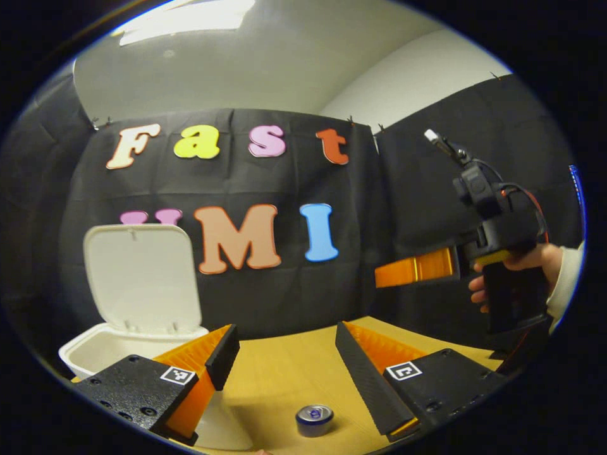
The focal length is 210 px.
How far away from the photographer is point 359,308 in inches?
33.66

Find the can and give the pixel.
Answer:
[314,420]

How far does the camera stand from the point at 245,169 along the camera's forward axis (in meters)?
0.835

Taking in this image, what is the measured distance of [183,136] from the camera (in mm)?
745

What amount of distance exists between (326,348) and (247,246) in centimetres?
52.9

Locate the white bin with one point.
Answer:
[98, 351]

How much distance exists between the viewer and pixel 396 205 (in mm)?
958

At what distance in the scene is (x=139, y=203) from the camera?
635 millimetres

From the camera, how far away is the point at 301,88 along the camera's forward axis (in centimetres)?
154.3

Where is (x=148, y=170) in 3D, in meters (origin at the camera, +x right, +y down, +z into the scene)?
(-0.687, -0.299, 0.663)

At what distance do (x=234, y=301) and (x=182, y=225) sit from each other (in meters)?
0.408

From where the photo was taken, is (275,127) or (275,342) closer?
(275,342)

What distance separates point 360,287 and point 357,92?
1.746 meters

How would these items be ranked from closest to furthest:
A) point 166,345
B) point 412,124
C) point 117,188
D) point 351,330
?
1. point 351,330
2. point 166,345
3. point 117,188
4. point 412,124

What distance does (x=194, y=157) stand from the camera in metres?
0.758

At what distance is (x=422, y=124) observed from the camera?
864 millimetres

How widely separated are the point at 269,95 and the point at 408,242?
1.954 metres

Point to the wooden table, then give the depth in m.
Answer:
[284,370], 0.442 m

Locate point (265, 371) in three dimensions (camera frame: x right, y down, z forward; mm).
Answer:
(-95, 475, 429)

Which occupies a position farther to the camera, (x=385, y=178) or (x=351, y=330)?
(x=385, y=178)
